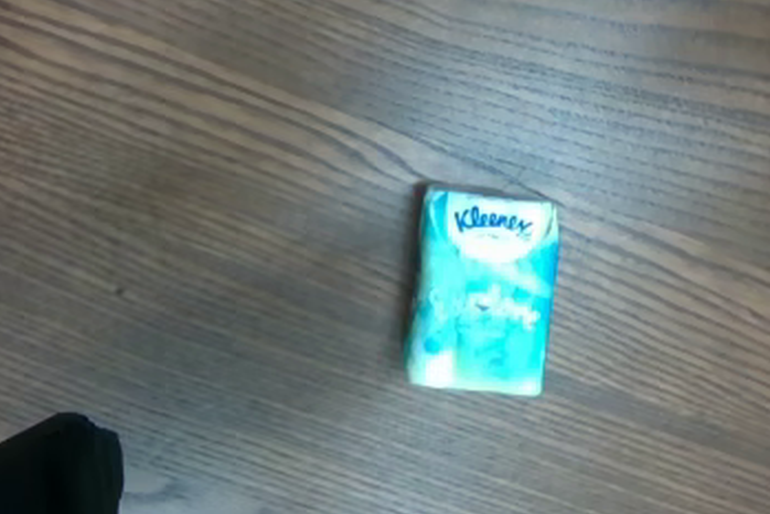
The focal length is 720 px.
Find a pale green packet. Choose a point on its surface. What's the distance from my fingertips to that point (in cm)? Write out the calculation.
Where the fingertips would meet: at (443, 456), depth ~ 9.5 cm
Pale green packet: at (488, 232), depth ~ 26.8 cm
Forward = object depth - fingertip depth = 26.8 - 9.5 = 17.3 cm
Right of the fingertips ~ 1.5 cm
Down from the fingertips ~ -2.3 cm
Total distance = sqrt(forward**2 + right**2 + down**2) = sqrt(17.3**2 + 1.5**2 + (-2.3)**2) = 17.5 cm
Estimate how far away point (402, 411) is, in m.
0.296
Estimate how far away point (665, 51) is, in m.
0.302
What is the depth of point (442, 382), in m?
0.269
